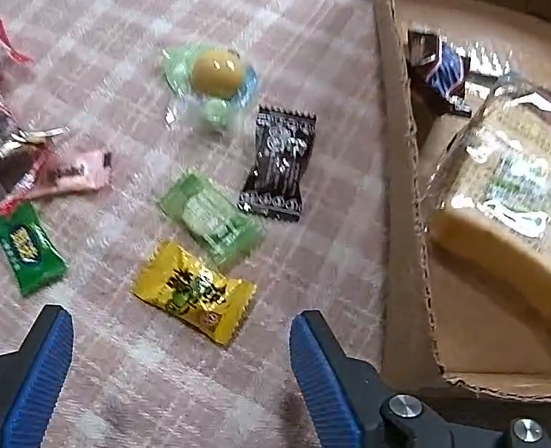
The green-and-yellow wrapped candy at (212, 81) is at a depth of 211 mm.
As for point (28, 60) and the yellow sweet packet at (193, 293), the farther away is point (28, 60).
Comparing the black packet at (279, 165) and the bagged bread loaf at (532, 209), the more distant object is the black packet.
